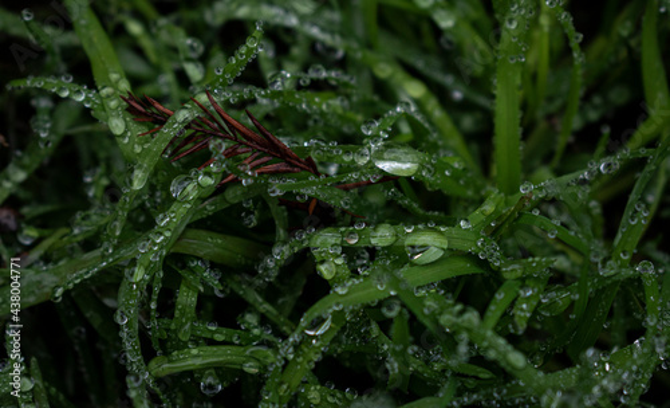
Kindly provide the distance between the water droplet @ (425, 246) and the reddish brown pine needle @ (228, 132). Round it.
4 cm.
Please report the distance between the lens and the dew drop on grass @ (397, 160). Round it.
12 cm.
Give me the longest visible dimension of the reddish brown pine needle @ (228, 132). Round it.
5 cm.
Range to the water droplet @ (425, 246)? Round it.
12 cm.
